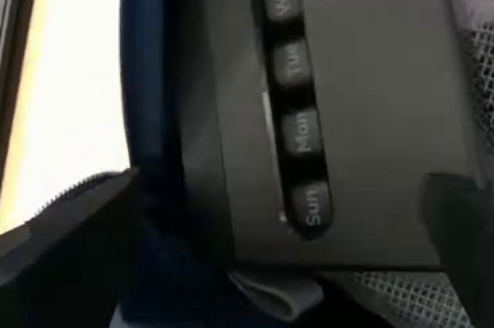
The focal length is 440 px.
Would moving the gripper 0.5 in in its pointing direction leave it still before the black pill box at (345,79)? (yes/no) -> Yes
So is the black pill box at (345,79) left of the fingers, or right of them? -> Right
